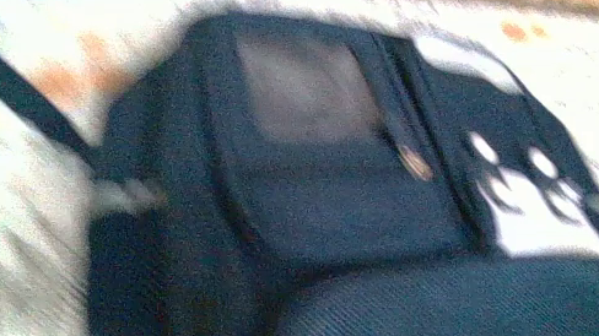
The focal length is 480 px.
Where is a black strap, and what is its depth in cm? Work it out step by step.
Location: (14, 95)
Opposite edges: (15, 113), (37, 90)
Apparent size = sqrt((37 - 15)^2 + (113 - 90)^2) = 32 px
True size: about 2.4 cm
Depth = focal length * true size / apparent size = 480 * 2.4 / 32 = 36.0 cm
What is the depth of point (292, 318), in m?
0.20
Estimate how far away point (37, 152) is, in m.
0.33
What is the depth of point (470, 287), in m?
0.23
